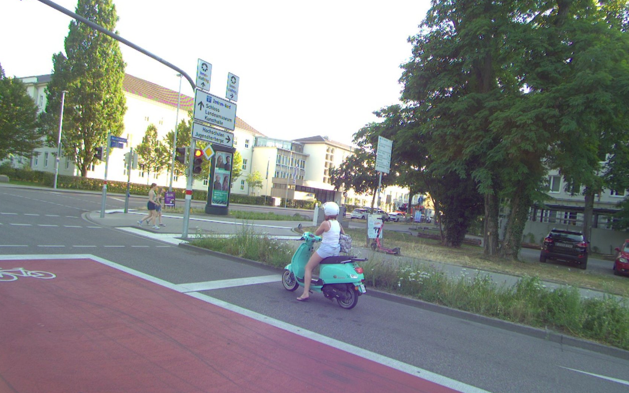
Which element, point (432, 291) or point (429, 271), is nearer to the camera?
point (432, 291)

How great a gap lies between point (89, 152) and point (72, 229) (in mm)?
33568

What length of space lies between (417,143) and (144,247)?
46.3ft

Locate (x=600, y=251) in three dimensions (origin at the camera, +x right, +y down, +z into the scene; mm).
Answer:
(22707, 4167, 28617)

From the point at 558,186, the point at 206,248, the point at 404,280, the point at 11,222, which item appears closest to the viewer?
the point at 404,280

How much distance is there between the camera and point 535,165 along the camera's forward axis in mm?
13941

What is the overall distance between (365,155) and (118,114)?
86.8ft

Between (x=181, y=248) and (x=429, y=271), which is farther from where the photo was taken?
(x=181, y=248)

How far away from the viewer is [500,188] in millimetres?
19769

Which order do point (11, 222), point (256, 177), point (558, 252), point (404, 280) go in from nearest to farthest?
point (404, 280)
point (11, 222)
point (558, 252)
point (256, 177)

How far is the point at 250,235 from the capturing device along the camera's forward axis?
1002 centimetres

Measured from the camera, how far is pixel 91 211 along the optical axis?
19487 mm

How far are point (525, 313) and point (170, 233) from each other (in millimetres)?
11307

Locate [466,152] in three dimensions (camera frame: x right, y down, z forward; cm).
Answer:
(583, -161, 1402)

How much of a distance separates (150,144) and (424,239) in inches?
1457

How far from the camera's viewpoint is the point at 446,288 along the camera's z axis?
7.35 meters

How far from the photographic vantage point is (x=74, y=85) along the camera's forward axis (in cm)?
3804

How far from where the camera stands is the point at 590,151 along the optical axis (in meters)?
14.7

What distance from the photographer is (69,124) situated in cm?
3761

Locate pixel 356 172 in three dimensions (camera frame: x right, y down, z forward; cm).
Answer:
(442, -241, 3867)

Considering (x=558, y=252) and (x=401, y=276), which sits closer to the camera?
(x=401, y=276)

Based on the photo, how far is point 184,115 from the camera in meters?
62.7

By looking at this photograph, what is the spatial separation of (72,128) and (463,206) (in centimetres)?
3696
